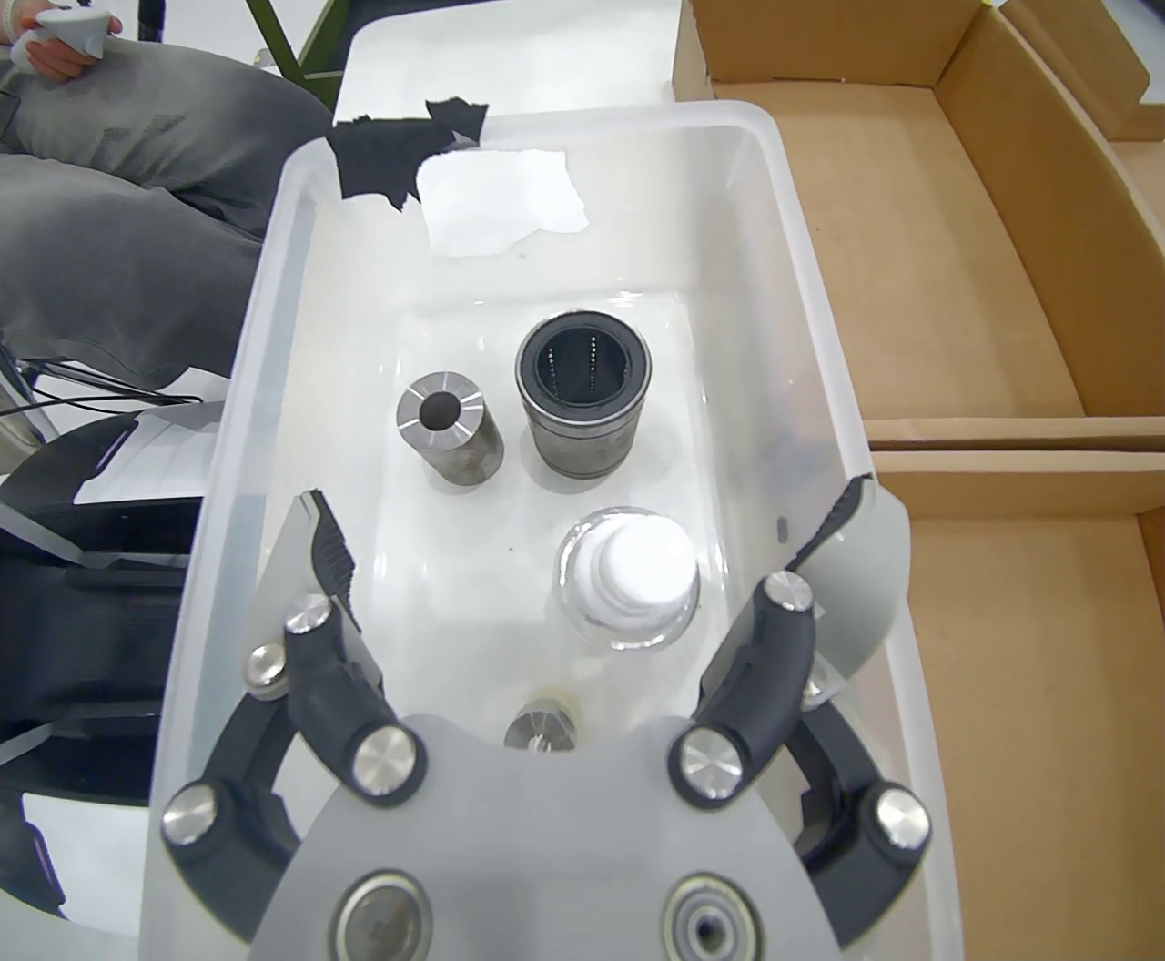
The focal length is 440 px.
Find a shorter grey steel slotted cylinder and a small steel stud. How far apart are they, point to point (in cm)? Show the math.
Shorter grey steel slotted cylinder: pixel (450, 437), depth ≈ 18.1 cm
Small steel stud: pixel (539, 729), depth ≈ 15.2 cm
Gap across the image ≈ 11.2 cm
Depth gap = 18.1 − 15.2 = 2.9 cm
Total distance = √(gap across the image² + depth gap²) = √(11.2² + 2.9²) = 11.6 cm
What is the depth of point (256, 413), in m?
0.14
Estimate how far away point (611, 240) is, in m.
0.22
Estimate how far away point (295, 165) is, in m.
0.17
